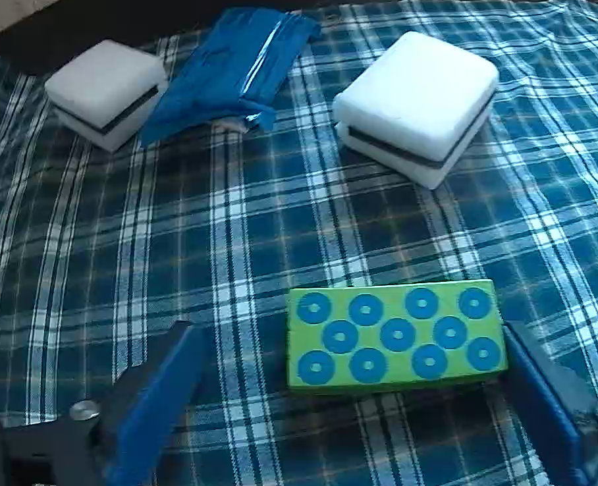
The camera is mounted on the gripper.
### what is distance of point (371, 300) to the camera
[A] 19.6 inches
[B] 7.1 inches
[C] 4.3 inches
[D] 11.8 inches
C

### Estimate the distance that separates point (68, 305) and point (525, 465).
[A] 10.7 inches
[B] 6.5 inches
B

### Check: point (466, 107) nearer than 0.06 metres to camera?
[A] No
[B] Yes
A

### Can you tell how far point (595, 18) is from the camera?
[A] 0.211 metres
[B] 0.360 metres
A

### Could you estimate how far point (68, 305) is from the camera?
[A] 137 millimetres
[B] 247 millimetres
A

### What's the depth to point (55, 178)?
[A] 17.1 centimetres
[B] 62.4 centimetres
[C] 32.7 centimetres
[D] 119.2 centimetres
A

